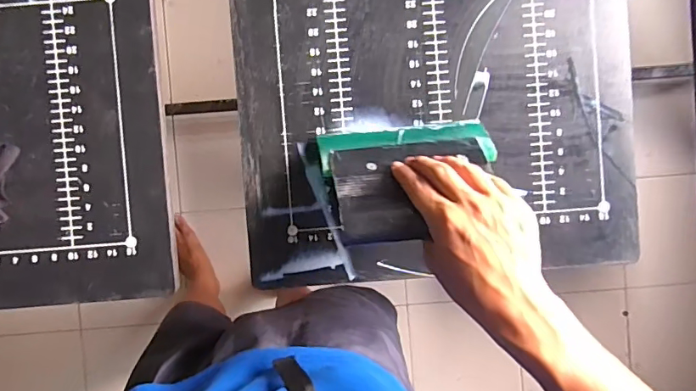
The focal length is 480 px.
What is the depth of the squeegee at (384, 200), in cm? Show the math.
Edges: (321, 175), (496, 160)
Physical size ≈ 16.0 cm
Apparent size = √((496 - 321)² + (175 - 160)²) = 176 px
Distance = focal length · physical size / apparent size = 480 · 16.0 / 176 = 43.6 cm
